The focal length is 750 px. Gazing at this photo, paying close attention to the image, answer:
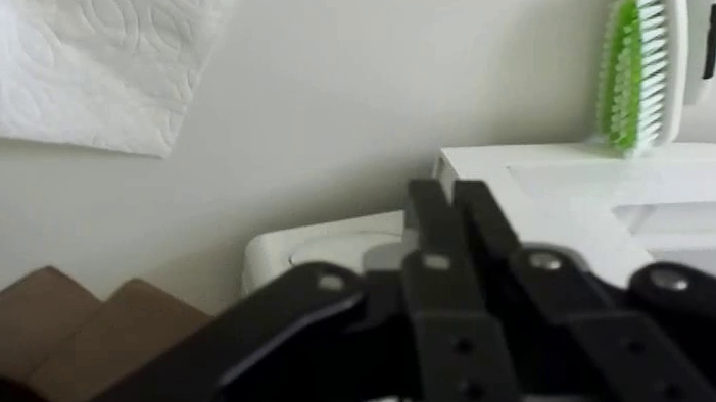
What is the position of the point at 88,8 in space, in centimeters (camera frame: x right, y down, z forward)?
(-12.0, -8.6, 32.2)

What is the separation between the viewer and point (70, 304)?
16.52 inches

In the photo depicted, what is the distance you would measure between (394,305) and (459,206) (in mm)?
43

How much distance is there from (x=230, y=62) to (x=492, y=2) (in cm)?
13.7

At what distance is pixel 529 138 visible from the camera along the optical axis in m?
0.45

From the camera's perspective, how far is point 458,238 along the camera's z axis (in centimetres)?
14.3

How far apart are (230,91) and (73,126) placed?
0.08 meters

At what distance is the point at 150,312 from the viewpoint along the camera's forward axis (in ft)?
1.45

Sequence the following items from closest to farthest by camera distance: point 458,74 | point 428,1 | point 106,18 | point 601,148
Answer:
point 106,18
point 428,1
point 458,74
point 601,148

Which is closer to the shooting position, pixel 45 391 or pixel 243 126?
pixel 243 126

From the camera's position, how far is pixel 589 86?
43.3 cm

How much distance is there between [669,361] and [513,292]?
0.04 m

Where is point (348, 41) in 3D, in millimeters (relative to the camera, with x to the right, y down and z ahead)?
(-5, -80, 372)

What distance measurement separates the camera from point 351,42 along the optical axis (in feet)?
1.22

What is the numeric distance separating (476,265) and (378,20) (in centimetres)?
24.6

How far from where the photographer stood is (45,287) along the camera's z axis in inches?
16.04

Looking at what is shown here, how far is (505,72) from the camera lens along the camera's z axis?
0.41m

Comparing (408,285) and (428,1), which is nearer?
(408,285)

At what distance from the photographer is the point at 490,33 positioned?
392mm

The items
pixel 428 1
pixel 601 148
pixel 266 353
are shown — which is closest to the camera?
pixel 266 353

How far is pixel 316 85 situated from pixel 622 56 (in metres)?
0.17

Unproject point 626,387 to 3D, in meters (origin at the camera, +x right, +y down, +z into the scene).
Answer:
(0.032, 0.022, 0.094)
